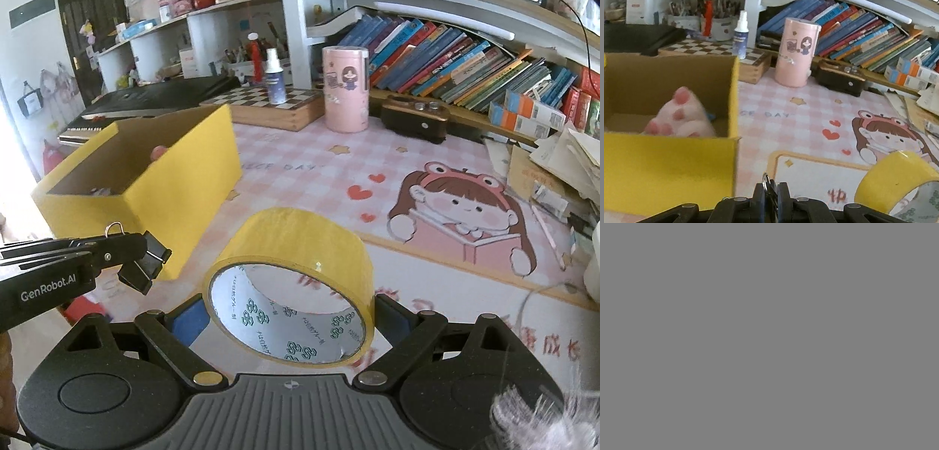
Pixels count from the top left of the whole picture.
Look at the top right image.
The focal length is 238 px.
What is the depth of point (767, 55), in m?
0.600
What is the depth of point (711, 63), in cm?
33.9
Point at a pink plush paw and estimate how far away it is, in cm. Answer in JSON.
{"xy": [681, 119], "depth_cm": 27.2}
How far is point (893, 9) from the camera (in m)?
0.657
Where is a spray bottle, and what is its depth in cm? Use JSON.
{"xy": [740, 35], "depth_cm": 50.0}
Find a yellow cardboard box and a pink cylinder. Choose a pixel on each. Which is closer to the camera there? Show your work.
Yellow cardboard box: pixel (639, 166), depth ≈ 17.7 cm
Pink cylinder: pixel (797, 52), depth ≈ 51.5 cm
Comparison: 17.7 < 51.5
Closer to the camera: yellow cardboard box
